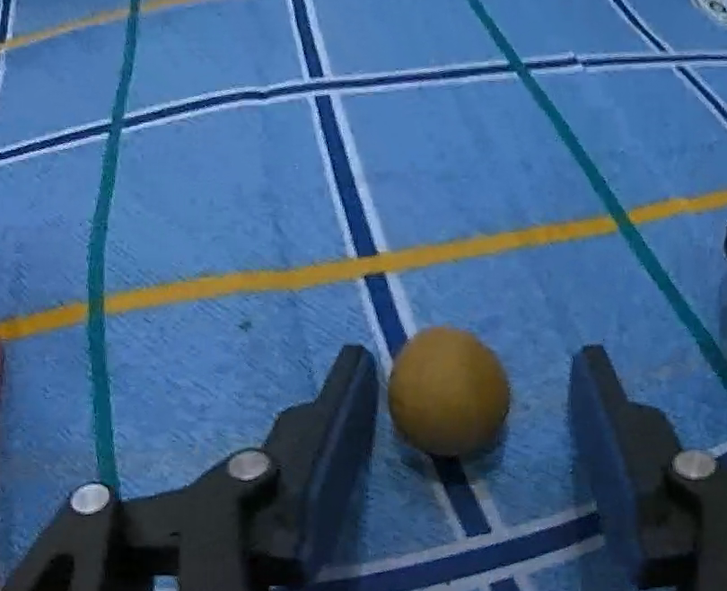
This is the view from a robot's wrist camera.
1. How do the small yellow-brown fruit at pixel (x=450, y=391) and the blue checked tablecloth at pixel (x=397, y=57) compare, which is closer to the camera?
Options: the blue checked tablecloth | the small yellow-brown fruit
the small yellow-brown fruit
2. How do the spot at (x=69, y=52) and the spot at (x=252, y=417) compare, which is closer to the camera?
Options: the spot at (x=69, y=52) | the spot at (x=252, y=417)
the spot at (x=252, y=417)
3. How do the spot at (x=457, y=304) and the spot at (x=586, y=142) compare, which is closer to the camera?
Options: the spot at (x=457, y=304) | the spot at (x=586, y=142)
the spot at (x=457, y=304)
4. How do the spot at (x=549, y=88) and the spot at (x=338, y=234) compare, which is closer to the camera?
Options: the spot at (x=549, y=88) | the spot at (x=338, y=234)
the spot at (x=338, y=234)
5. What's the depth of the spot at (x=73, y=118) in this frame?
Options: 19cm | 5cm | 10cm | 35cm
19cm
